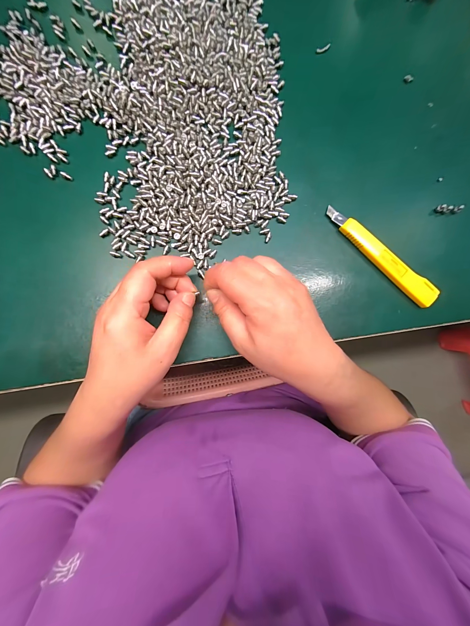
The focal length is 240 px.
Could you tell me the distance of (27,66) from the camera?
0.246 meters

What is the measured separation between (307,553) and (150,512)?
113 mm

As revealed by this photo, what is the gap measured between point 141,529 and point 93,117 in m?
0.366

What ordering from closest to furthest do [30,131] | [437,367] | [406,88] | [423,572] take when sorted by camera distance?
[423,572] → [30,131] → [406,88] → [437,367]

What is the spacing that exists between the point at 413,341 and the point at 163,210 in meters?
1.283

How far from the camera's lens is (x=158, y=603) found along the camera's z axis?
14.1 cm

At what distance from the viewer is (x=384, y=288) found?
0.244 m

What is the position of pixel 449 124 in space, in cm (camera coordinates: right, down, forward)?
(23.0, -20.3, 26.2)

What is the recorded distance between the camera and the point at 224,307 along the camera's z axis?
20.4cm

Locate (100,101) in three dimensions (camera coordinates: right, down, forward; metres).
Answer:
(-0.135, -0.212, 0.244)

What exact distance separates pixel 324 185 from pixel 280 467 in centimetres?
27.3

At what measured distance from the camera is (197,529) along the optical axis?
0.172 metres

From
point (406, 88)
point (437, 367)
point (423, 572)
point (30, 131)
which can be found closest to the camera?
point (423, 572)

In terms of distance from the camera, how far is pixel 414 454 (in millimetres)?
233

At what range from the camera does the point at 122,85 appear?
24.7 cm

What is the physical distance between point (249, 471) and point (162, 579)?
3.38 inches

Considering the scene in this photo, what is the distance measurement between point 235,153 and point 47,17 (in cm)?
24.2

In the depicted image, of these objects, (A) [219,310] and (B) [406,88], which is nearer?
(A) [219,310]

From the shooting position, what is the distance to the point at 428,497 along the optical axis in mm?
193

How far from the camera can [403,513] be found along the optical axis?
184 millimetres

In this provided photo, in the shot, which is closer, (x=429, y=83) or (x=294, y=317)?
(x=294, y=317)

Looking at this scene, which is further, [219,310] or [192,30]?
[192,30]

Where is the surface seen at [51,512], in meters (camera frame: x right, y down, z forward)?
(-0.155, 0.168, 0.206)
